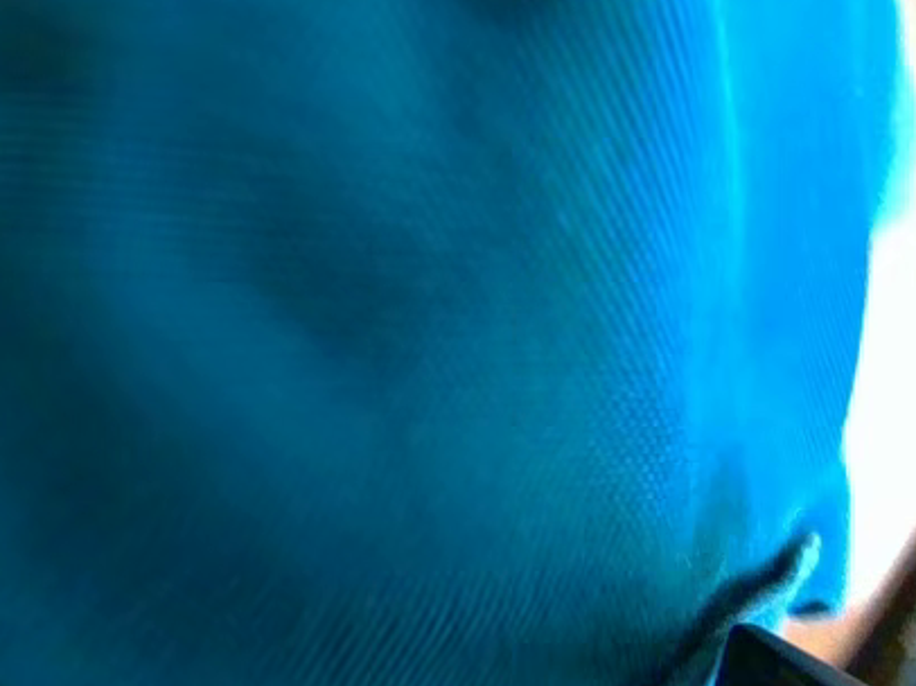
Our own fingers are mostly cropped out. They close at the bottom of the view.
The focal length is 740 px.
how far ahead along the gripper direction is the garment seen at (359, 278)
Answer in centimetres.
3.7
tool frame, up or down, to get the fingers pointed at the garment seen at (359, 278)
up
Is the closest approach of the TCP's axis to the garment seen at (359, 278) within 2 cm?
No.
